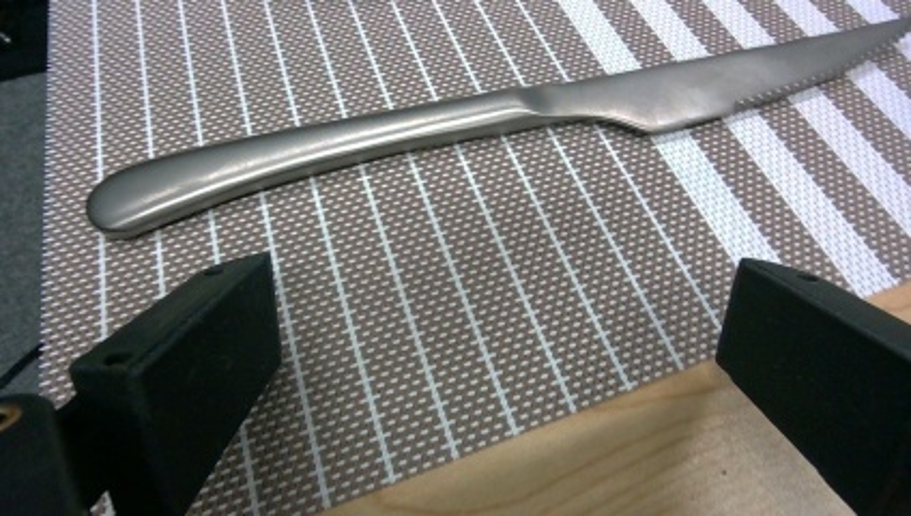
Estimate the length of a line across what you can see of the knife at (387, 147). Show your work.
Physical span ≈ 21.7 cm
Opposite edges: (89, 206), (877, 51)
Span in the image = √((877 − 89)² + (206 − 51)²) = 803 px
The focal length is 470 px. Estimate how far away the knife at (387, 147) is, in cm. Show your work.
Distance from the camera = focal length × physical span / span in the image = 470 × 21.7 / 803 = 12.7 cm
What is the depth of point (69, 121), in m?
0.124
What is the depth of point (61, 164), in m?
0.118
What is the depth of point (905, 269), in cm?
11.1
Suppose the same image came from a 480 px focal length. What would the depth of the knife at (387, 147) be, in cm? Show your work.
Distance from the camera = focal length × physical span / span in the image = 480 × 21.7 / 803 = 13.0 cm
